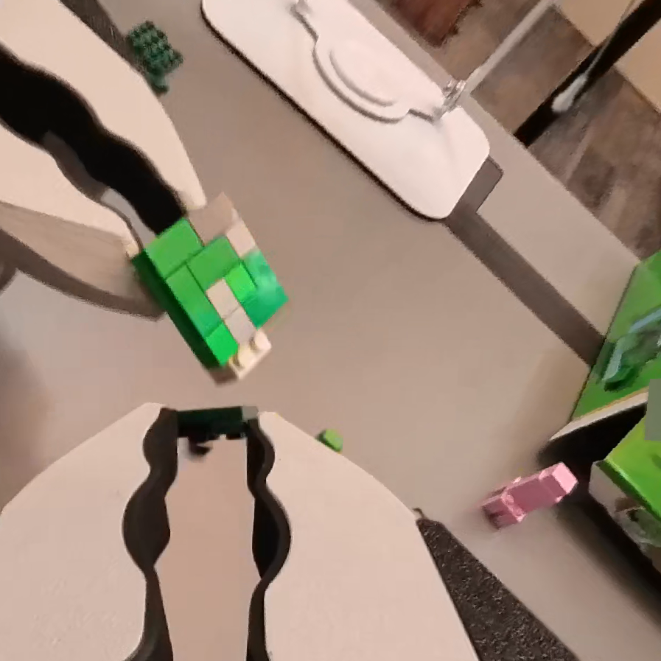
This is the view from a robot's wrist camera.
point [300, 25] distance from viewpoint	506 mm.
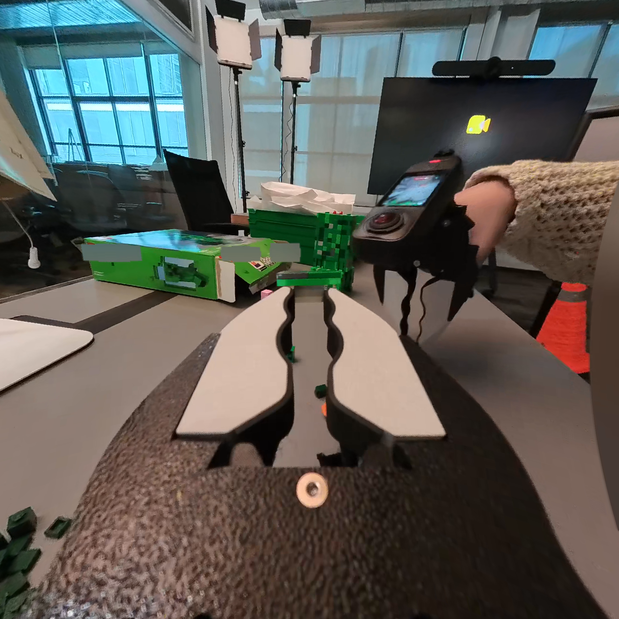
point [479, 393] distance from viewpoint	259 mm.
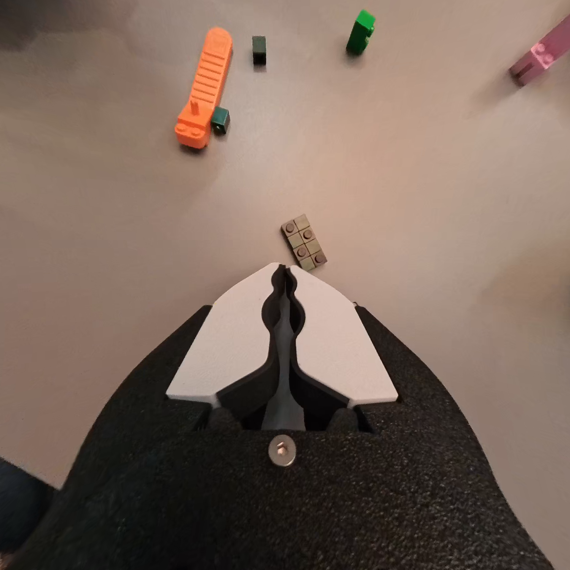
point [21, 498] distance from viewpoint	189 mm.
